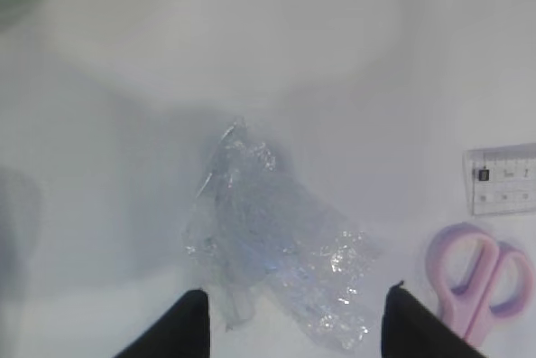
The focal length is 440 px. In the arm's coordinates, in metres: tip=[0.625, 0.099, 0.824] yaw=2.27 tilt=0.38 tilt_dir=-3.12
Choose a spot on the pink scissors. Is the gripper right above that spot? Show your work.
Pink scissors: at (470, 315)
Spot straight below the gripper: (264, 277)
Gap right in the picture ≈ 0.087 m
Gap up in the picture ≈ -0.019 m
Picture right, in the arm's axes = (cos(yaw), sin(yaw)) = (cos(2.27), sin(2.27)) = (-0.644, 0.765)
Picture up, in the arm's axes = (-sin(yaw), cos(yaw)) = (-0.765, -0.644)
Move = gap right × picture right + gap up × picture up = 0.087 × (-0.644, 0.765) + (-0.019) × (-0.765, -0.644) = (-0.041, 0.079) m
New position = tip + move = (0.625, 0.099) + (-0.041, 0.079) = (0.584, 0.178) m
Length of the move = √((-0.041)² + 0.079²) = 0.089 m
Lined up (within 0.02 m)? 0.089 ≥ 0.02, so no
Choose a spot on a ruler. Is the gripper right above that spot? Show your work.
Ruler: at (524, 178)
Spot straight below the gripper: (264, 277)
Gap right in the picture ≈ 0.111 m
Gap up in the picture ≈ 0.037 m
Picture right, in the arm's axes = (cos(yaw), sin(yaw)) = (cos(2.27), sin(2.27)) = (-0.644, 0.765)
Picture up, in the arm's axes = (-sin(yaw), cos(yaw)) = (-0.765, -0.644)
Move = gap right × picture right + gap up × picture up = 0.111 × (-0.644, 0.765) + 0.037 × (-0.765, -0.644) = (-0.100, 0.061) m
New position = tip + move = (0.625, 0.099) + (-0.100, 0.061) = (0.525, 0.160) m
Length of the move = √((-0.100)² + 0.061²) = 0.117 m
Lined up (within 0.02 m)? 0.117 ≥ 0.02, so no
